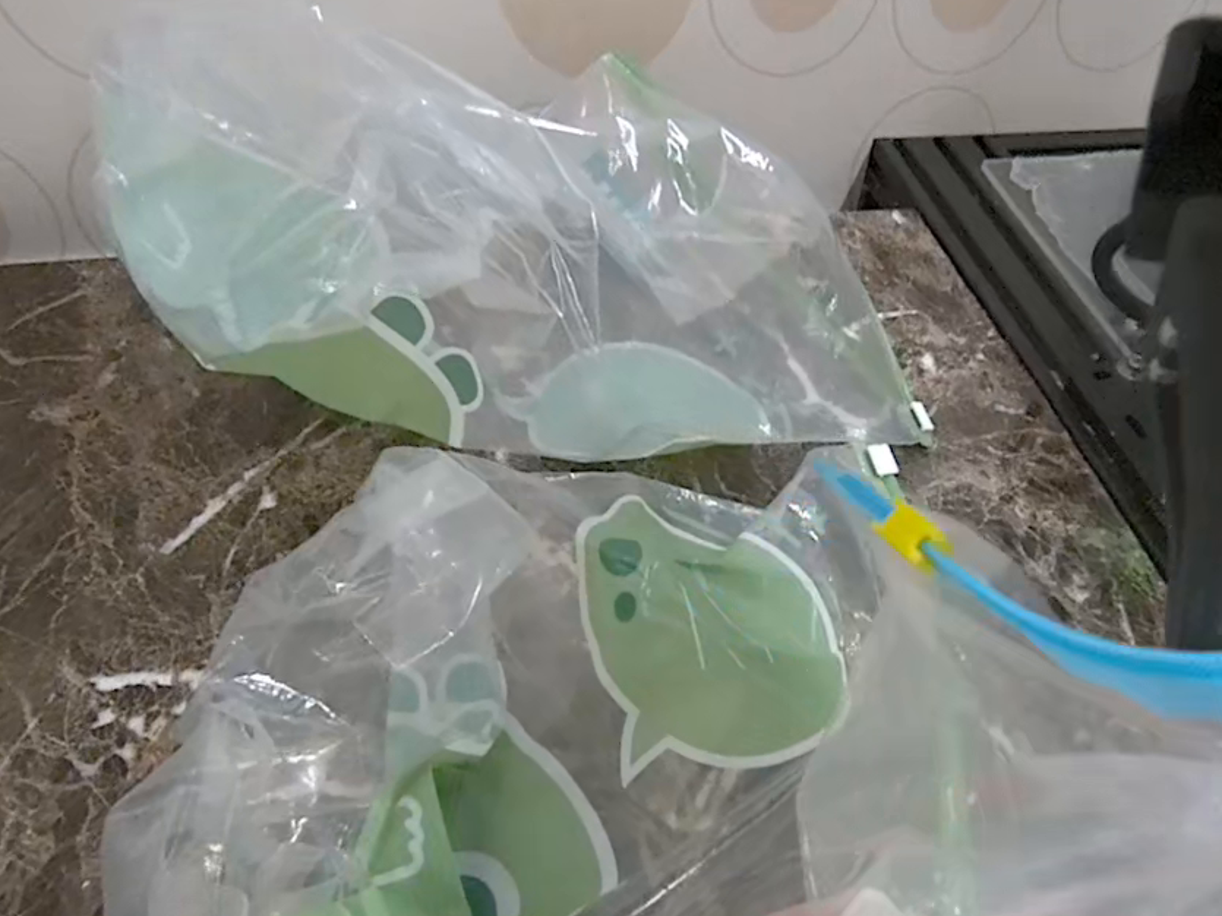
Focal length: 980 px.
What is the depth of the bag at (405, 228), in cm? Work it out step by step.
Physical size ~ 31.6 cm
Opposite edges: (101, 174), (873, 311)
Apparent size = sqrt((873 - 101)**2 + (311 - 174)**2) = 784 px
Distance from the camera = focal length * physical size / apparent size = 980 * 31.6 / 784 = 39.5 cm
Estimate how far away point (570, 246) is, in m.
0.393
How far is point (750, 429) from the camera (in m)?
0.435
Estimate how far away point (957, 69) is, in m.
0.614
